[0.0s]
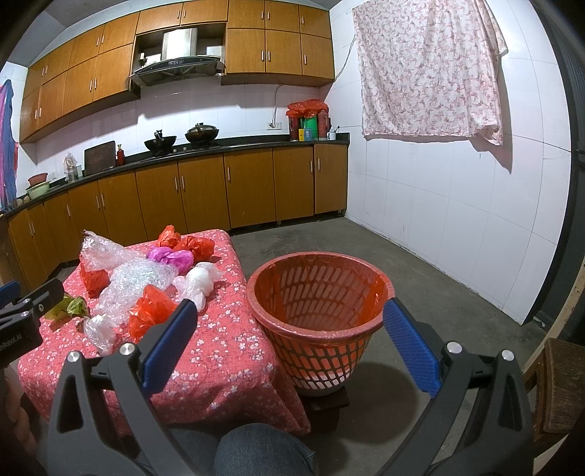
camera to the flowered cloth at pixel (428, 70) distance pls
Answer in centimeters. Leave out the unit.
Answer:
88
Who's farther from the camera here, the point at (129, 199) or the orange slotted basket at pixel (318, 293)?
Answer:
point at (129, 199)
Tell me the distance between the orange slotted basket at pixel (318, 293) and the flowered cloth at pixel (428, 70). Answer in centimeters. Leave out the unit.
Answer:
144
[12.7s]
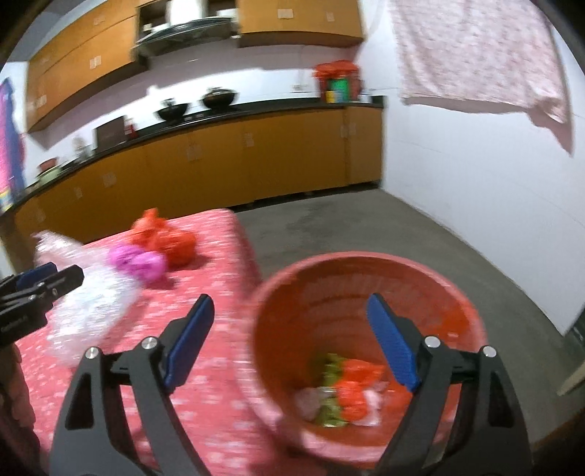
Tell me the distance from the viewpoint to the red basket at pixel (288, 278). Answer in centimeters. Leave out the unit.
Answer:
29
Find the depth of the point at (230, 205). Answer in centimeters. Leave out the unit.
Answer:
167
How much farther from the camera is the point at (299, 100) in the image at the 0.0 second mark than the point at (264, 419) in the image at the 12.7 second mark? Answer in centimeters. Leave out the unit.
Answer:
202
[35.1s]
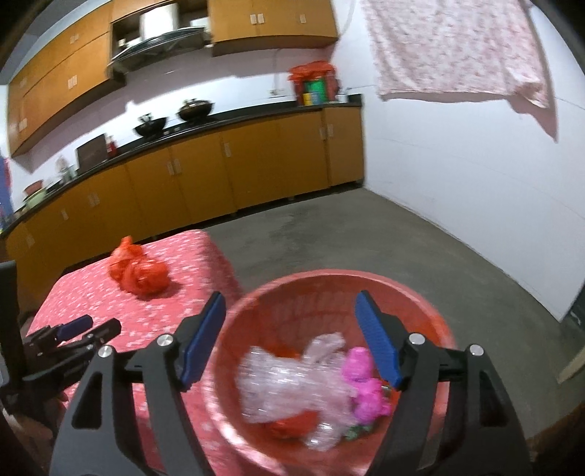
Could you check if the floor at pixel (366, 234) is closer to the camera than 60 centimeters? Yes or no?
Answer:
no
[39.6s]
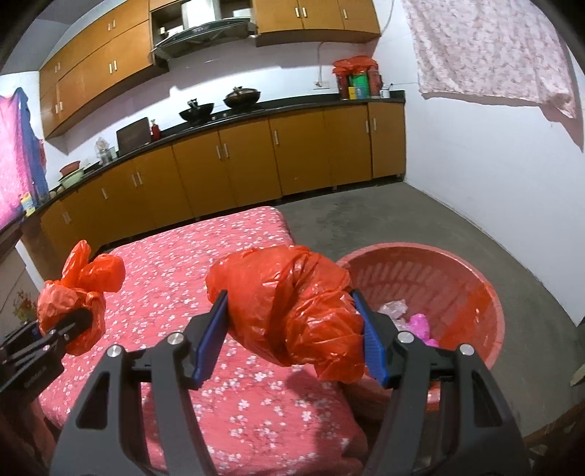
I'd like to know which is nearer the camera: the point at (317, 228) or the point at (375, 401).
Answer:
point at (375, 401)
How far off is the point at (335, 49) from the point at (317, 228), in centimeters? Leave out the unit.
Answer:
183
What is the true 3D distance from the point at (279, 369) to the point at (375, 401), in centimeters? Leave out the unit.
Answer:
11
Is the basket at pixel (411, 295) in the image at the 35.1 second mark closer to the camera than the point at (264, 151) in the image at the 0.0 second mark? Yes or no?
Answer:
yes
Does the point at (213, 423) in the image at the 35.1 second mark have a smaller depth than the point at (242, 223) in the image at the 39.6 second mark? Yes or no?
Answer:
yes
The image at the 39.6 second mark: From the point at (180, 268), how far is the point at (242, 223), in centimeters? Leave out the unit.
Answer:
18
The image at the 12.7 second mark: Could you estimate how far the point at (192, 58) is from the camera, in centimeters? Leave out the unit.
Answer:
139
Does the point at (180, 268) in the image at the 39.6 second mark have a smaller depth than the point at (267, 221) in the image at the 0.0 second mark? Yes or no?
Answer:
yes
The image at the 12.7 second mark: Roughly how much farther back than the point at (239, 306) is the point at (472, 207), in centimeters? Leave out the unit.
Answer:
72
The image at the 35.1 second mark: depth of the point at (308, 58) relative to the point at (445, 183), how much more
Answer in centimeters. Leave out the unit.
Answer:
63
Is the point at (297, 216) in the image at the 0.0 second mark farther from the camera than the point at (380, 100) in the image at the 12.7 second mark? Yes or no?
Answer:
yes
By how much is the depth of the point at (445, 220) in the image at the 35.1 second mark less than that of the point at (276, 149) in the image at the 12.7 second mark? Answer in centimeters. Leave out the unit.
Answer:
39
